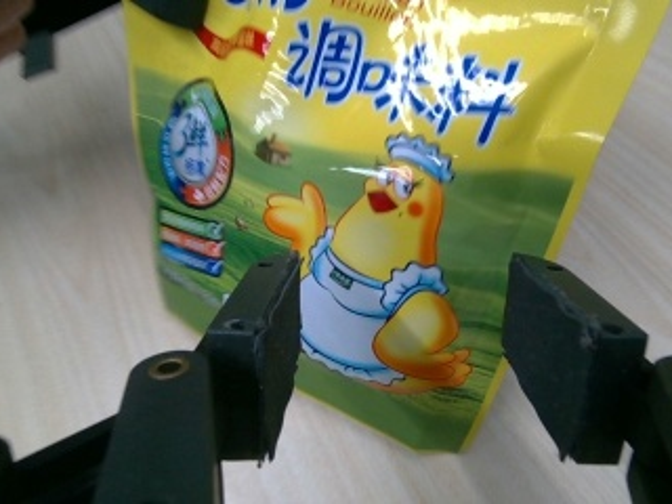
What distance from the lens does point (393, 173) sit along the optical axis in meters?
0.13

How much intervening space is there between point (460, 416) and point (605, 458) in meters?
0.08

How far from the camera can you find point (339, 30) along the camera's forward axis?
0.12 meters

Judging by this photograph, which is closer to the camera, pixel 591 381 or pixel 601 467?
pixel 591 381

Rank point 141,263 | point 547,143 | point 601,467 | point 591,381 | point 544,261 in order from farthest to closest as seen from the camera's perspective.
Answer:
1. point 141,263
2. point 601,467
3. point 547,143
4. point 544,261
5. point 591,381

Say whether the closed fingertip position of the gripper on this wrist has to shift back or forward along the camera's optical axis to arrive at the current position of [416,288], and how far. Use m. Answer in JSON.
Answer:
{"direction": "forward", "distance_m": 0.022}

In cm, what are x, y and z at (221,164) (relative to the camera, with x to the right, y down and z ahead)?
(-3.7, -2.9, 15.1)

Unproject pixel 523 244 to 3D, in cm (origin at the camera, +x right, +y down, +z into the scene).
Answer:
(4.9, -0.2, 11.5)

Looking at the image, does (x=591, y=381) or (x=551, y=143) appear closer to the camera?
(x=591, y=381)

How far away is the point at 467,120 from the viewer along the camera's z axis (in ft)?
0.38

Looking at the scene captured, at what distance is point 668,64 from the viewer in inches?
8.58

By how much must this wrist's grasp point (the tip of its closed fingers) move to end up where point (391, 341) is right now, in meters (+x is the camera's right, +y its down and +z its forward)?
(0.003, 0.021, 0.030)

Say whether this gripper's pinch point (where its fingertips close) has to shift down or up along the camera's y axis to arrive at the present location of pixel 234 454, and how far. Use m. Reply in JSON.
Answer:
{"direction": "down", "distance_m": 0.027}

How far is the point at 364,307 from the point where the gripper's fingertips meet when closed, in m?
0.03

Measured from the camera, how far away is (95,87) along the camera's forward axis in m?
0.29

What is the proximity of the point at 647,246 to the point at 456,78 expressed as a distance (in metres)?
0.12

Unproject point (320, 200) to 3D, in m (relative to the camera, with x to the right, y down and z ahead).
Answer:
(-0.005, -0.015, 0.138)

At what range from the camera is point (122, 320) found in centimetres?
20.7

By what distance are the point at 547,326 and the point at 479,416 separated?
7.6 centimetres

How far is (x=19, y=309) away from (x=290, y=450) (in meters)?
0.15

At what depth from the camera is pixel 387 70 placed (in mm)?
121

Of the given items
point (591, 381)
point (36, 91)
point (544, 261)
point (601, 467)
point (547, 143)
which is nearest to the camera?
point (591, 381)

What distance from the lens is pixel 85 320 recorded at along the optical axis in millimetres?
210

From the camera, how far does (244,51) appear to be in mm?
135

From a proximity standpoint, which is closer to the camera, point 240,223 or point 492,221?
point 492,221

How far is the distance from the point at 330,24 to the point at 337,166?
0.125ft

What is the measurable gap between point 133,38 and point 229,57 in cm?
3.9
